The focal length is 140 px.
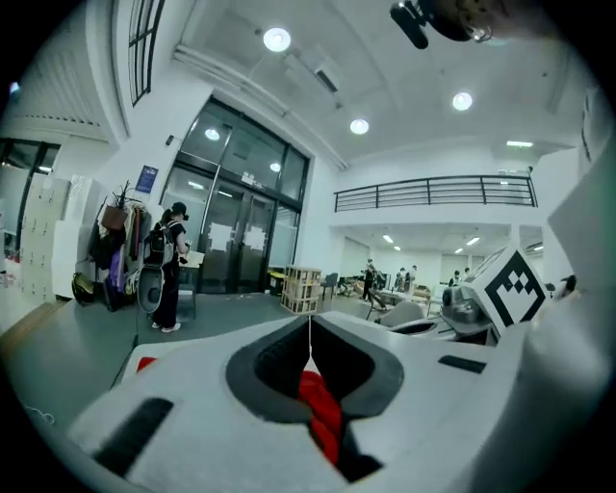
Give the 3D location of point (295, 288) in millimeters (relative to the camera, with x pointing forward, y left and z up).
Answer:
(2717, 232, -808)

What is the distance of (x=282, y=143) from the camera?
151.58 inches

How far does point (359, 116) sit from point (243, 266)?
499.3 centimetres

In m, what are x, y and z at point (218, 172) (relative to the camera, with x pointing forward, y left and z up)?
(2.601, 1.903, 1.555)

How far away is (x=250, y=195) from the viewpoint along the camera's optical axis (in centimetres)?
327.7

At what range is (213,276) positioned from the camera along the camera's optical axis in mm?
2736

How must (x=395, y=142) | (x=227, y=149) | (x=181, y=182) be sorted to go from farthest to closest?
(x=395, y=142), (x=227, y=149), (x=181, y=182)

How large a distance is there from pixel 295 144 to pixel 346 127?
5.440 ft

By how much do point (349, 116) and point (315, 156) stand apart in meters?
1.621

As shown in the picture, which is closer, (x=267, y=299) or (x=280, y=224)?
(x=267, y=299)

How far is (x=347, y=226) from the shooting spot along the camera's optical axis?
186.38 inches

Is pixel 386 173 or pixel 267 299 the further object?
pixel 386 173

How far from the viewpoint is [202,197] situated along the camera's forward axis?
2.499m

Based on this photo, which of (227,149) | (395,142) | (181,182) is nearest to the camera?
(181,182)

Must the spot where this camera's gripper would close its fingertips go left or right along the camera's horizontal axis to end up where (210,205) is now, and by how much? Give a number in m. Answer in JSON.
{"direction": "left", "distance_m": 2.026}

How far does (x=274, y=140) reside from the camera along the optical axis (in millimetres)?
3646

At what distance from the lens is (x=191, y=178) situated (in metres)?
2.284

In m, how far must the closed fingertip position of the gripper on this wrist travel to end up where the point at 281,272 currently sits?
4.147

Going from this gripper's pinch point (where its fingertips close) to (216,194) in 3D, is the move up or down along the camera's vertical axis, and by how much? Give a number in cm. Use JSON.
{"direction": "up", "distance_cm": 114.0}

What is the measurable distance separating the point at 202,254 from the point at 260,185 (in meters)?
2.261

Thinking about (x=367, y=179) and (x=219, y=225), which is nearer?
(x=219, y=225)

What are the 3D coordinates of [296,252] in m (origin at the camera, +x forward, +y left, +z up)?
(4.298, 0.332, -0.194)

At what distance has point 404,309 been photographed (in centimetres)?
120.8

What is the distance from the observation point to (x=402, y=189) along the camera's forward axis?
3.600 m

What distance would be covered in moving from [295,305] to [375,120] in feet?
16.760

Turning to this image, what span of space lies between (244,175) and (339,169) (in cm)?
374.4

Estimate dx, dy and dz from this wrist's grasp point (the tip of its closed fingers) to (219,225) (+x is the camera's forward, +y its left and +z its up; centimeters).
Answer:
(270.0, 188.3, 49.0)
